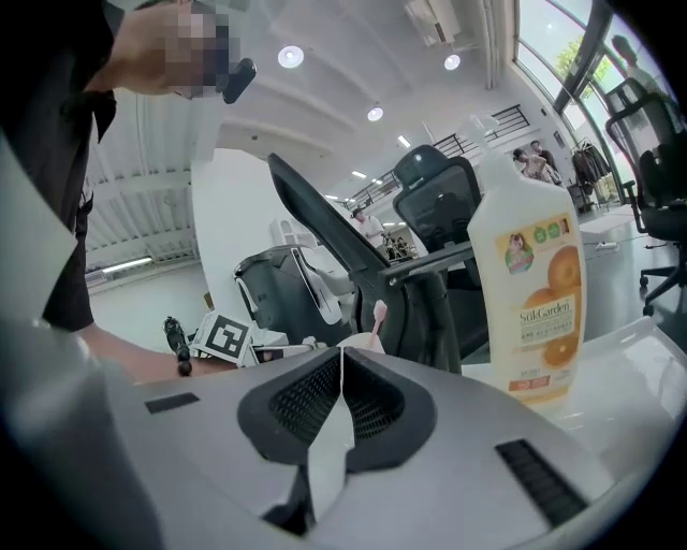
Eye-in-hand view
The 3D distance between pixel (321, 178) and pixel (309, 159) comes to 1.16 meters.
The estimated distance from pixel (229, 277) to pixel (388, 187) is 6.29 meters.
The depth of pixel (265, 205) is 2.55 meters.
